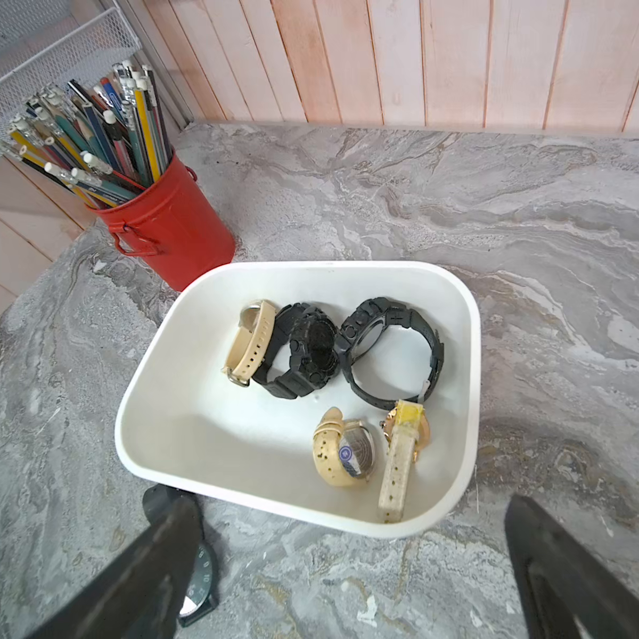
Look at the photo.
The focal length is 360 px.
- remaining fingertip advance to the tan-strapped watch at x=249, y=342: 20.2cm
- L/R of the tan-strapped watch at x=249, y=342 w.r.t. gripper: left
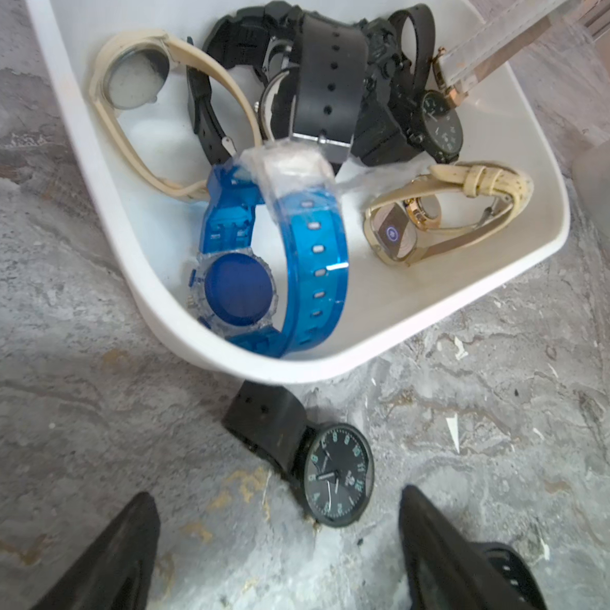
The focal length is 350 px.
- remaining fingertip advance to the storage box at x=329, y=361: 1.8cm
- L/R of the dark dial at x=338, y=476 w.r.t. gripper: right
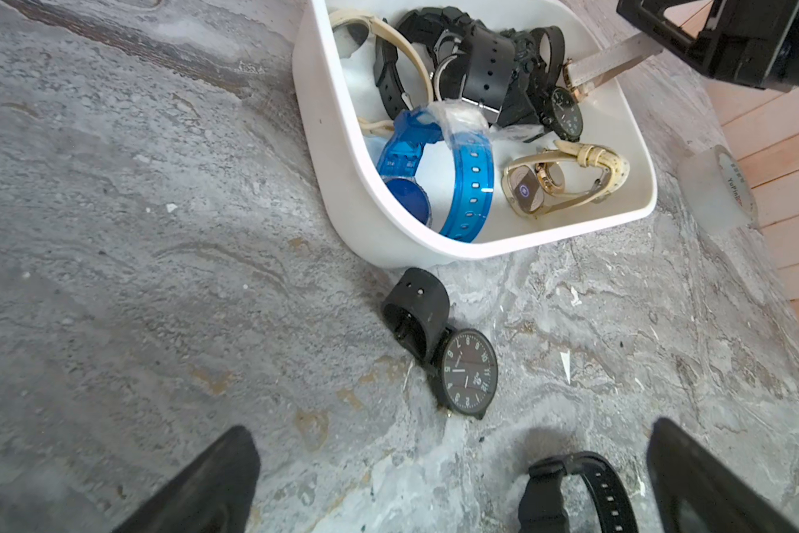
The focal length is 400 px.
- remaining fingertip advance to the black watch at x=468, y=373: 8.5cm
